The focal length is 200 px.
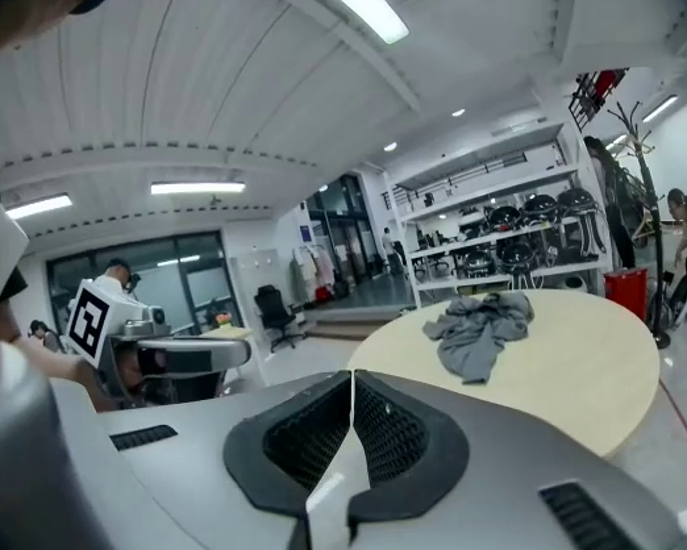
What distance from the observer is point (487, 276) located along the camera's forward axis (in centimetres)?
163.9

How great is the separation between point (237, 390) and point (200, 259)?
9.313 ft

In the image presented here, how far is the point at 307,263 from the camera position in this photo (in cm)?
484.5

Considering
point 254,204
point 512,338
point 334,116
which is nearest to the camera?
point 512,338

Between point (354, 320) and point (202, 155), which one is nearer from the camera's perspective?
point (202, 155)

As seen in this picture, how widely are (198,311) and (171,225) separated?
1.717 metres

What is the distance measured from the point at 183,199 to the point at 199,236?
1.068 m

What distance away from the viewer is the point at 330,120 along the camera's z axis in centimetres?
212.5

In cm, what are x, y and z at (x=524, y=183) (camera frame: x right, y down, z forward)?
(159.2, -81.7, 127.6)

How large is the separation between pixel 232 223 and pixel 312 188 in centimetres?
192.1

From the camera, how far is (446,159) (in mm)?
1636

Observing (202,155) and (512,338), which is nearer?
(512,338)

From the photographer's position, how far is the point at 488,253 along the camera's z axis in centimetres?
176.3

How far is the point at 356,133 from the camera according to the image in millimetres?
2509

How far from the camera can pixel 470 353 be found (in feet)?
1.571

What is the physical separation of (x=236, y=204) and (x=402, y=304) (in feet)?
12.333

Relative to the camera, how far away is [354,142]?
2740 mm

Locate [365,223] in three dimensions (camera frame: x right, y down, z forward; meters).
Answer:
(0.731, -1.764, 6.566)

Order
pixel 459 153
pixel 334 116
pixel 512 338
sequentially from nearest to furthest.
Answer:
pixel 512 338 < pixel 459 153 < pixel 334 116

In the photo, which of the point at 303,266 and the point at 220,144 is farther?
the point at 303,266

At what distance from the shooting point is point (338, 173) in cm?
317.3

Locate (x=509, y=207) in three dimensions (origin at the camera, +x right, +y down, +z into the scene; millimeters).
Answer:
(1580, -652, 1490)

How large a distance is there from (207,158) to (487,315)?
9.589ft
